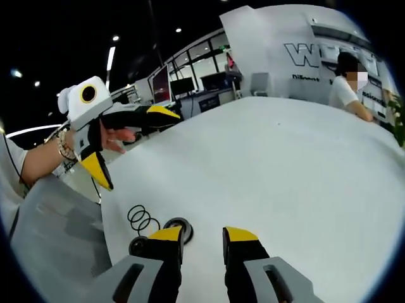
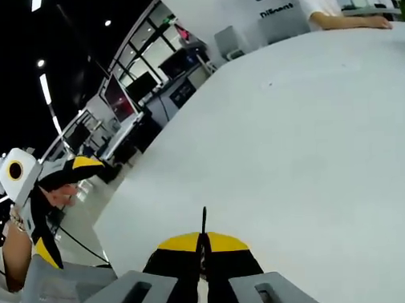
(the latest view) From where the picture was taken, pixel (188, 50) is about 2.15 m away.
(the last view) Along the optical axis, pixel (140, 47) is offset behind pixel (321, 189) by 3.18 m.
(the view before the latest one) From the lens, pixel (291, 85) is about 1.54 m away.
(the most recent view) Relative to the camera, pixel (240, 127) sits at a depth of 0.36 m.
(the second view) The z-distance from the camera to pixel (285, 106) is 0.31 m.
